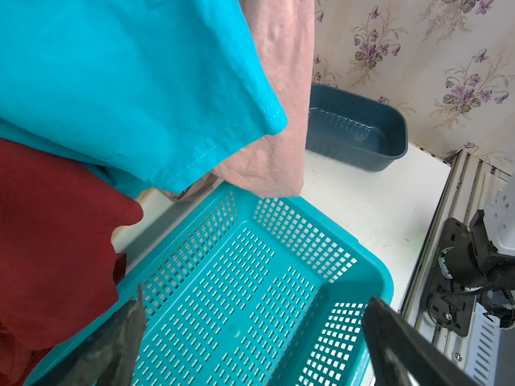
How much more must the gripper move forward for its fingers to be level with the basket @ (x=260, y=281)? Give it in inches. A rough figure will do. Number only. 8
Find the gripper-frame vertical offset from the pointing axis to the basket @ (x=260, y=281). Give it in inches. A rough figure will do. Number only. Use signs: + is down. 9
